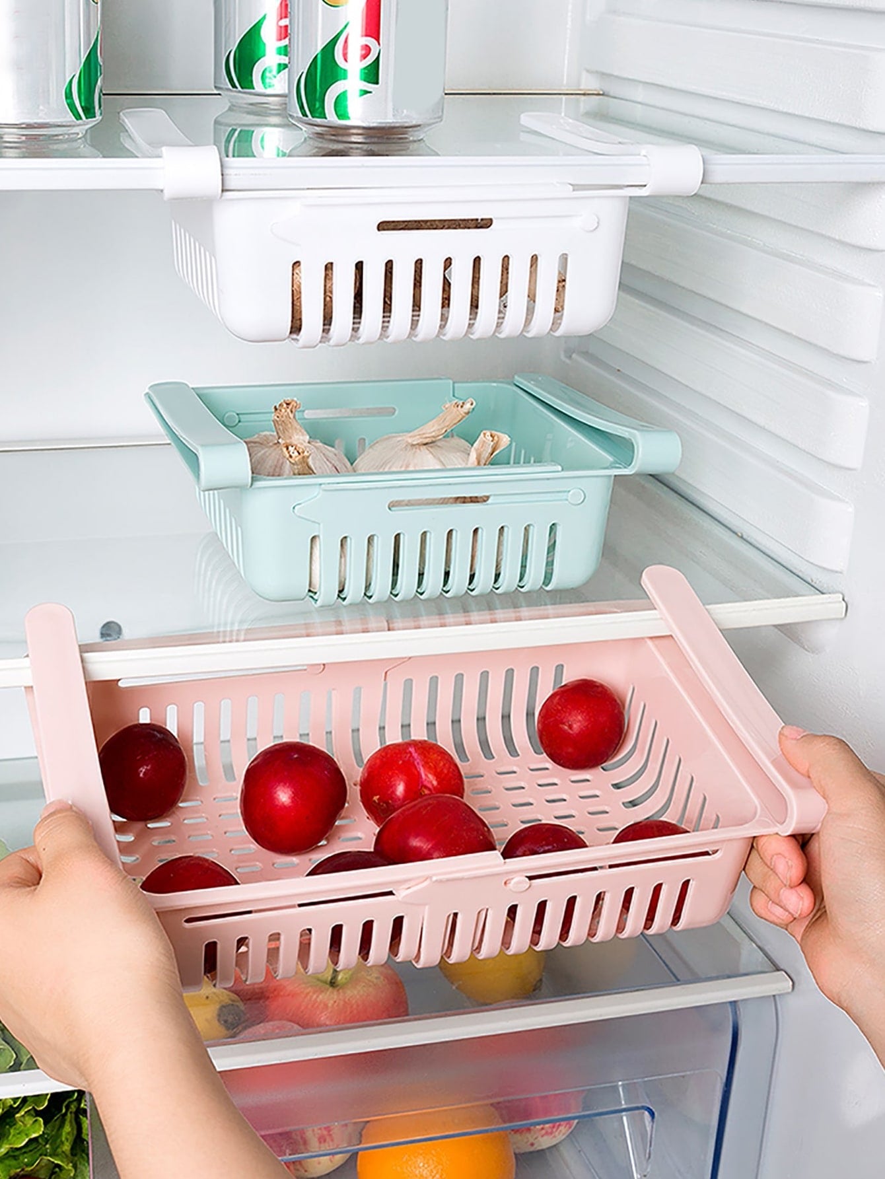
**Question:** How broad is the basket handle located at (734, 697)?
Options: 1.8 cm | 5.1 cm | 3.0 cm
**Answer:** 1.8 cm

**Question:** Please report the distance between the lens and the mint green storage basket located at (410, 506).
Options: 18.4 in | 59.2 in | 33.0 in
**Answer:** 33.0 in

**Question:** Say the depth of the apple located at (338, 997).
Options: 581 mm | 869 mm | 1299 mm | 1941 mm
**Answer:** 869 mm

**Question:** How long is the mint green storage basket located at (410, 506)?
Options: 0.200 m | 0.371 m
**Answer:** 0.200 m

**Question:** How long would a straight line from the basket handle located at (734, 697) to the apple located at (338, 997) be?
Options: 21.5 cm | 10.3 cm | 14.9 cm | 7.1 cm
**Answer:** 21.5 cm

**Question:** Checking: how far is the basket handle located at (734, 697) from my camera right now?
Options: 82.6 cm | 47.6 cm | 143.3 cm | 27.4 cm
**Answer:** 82.6 cm

